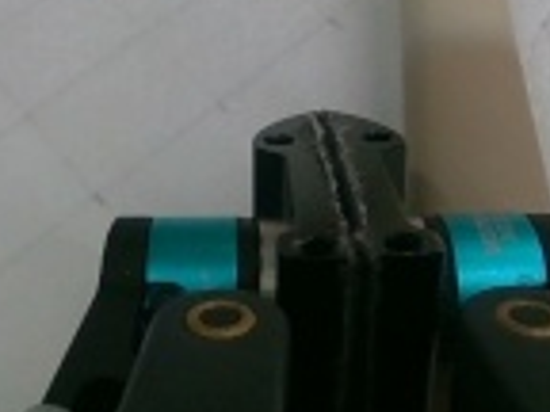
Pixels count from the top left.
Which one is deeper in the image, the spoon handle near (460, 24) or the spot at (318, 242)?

spoon handle near (460, 24)

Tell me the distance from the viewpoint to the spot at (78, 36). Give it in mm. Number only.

137

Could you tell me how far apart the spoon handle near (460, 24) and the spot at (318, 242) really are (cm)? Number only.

6.5

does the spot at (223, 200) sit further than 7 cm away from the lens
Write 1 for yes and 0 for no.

1

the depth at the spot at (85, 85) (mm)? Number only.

132

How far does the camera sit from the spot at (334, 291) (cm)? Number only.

7.6

